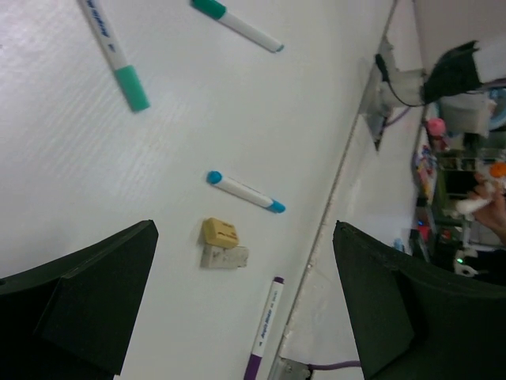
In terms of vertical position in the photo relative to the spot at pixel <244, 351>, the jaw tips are further up.
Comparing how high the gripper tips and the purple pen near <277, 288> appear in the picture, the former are higher.
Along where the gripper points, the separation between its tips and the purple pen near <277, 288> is 7 centimetres.
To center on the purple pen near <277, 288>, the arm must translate right.
